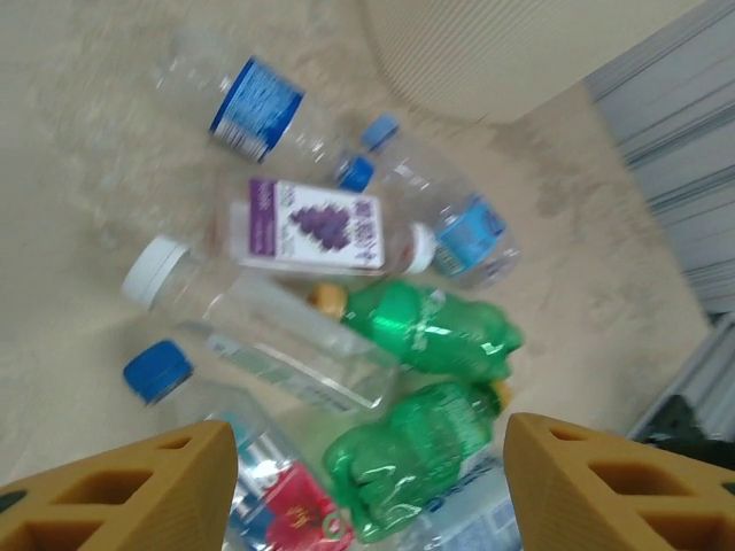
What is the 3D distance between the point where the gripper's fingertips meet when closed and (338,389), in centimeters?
15.9

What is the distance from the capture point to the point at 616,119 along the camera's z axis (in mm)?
654

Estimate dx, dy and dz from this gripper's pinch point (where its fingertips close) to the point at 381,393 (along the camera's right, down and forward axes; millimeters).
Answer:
(10, 36, 168)

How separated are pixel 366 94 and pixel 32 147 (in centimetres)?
26.1

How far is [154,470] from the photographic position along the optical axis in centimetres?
7.0

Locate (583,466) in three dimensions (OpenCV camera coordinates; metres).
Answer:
(0.034, 0.030, 0.068)

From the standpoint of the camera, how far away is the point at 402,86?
42.4 centimetres

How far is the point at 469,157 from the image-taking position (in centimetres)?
44.9

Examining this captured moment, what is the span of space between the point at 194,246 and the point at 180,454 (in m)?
0.237

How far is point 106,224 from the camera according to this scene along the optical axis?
10.68 inches

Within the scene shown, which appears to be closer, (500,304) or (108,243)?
(108,243)

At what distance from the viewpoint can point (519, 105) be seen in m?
0.457

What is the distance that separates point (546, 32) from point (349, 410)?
0.315 m

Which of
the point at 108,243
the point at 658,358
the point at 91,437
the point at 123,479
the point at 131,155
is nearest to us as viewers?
the point at 123,479

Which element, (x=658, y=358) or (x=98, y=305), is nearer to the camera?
(x=98, y=305)

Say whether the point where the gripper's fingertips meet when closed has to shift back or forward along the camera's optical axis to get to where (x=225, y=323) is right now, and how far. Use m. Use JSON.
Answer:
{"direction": "forward", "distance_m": 0.142}

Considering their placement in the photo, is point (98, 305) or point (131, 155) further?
point (131, 155)

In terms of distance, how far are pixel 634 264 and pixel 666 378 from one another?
0.445 feet

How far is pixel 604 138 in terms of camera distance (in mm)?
591

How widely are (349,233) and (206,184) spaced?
10.6cm

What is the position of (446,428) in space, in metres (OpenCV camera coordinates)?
(0.052, 0.098, 0.280)

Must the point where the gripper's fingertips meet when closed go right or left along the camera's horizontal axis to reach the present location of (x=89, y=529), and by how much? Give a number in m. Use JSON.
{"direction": "left", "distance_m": 0.037}

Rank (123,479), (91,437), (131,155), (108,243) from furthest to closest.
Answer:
(131,155)
(108,243)
(91,437)
(123,479)

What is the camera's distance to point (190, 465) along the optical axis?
0.073 meters

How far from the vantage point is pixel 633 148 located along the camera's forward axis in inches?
25.51

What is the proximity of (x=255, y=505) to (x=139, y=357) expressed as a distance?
94 millimetres

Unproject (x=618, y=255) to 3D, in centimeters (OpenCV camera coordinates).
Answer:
(30.3, -2.0, 52.7)
